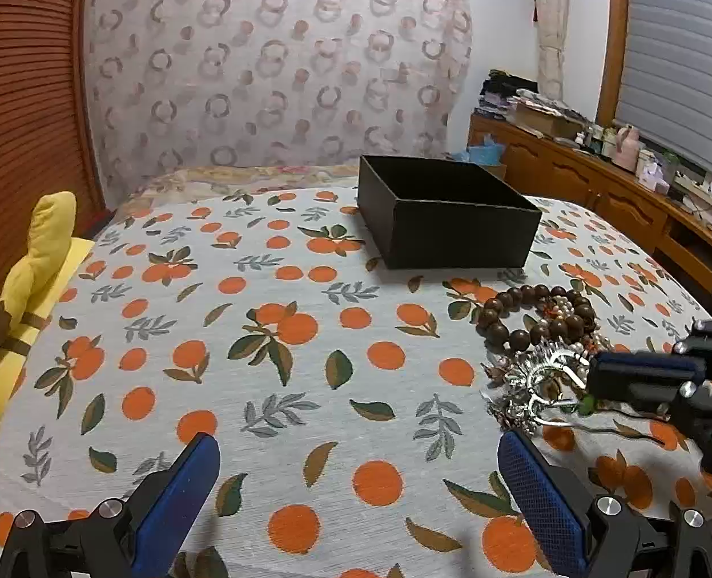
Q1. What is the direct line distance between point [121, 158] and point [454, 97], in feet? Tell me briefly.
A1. About 6.9 ft.

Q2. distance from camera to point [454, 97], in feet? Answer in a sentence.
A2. That's 6.6 ft.

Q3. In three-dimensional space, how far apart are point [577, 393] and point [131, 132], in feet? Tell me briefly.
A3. Just about 7.5 ft.

